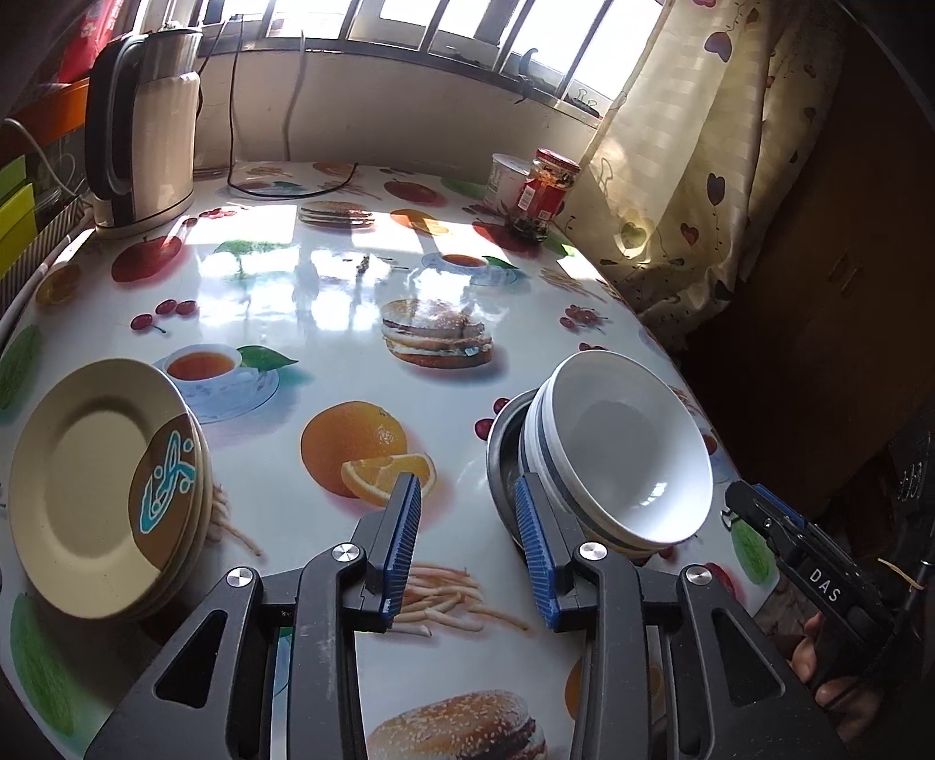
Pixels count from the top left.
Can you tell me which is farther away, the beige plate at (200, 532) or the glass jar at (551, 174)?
glass jar
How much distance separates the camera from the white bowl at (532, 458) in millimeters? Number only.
152
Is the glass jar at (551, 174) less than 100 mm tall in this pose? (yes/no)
No.
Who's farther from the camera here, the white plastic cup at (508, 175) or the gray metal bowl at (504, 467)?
white plastic cup
